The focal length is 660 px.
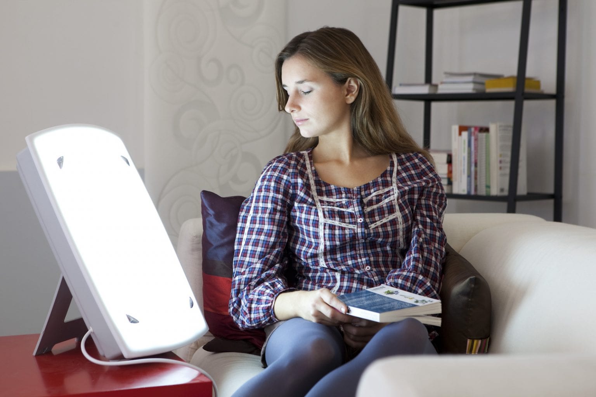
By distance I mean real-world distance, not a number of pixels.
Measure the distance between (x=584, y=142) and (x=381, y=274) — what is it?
1.61 m

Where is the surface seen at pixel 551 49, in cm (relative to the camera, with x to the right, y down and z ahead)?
(111, -65, 288)

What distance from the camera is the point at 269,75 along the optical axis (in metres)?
2.85

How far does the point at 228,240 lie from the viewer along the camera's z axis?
1.67 metres

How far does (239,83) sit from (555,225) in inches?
59.8

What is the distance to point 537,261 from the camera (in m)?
1.49

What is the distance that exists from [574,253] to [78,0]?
1.97 metres

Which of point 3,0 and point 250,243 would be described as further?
point 3,0

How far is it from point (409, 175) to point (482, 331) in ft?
1.49

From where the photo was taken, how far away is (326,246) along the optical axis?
1591 millimetres

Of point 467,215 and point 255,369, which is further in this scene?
point 467,215

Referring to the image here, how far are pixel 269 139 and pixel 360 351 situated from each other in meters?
1.55

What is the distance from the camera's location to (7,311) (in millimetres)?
2396

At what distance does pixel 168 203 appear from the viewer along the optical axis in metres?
2.69

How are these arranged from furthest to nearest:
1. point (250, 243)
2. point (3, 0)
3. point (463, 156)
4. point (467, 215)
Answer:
1. point (463, 156)
2. point (3, 0)
3. point (467, 215)
4. point (250, 243)

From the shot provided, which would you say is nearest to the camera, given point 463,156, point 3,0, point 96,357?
point 96,357

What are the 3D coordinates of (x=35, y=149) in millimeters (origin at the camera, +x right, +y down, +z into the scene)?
(-491, -91, 1229)

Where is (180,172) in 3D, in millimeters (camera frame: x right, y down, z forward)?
(-484, -108, 2695)

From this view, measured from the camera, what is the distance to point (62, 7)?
2.45m

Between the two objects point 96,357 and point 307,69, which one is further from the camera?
point 307,69

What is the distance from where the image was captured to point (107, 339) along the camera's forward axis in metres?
1.23

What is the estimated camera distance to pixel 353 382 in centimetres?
122

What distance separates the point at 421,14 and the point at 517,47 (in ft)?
1.81
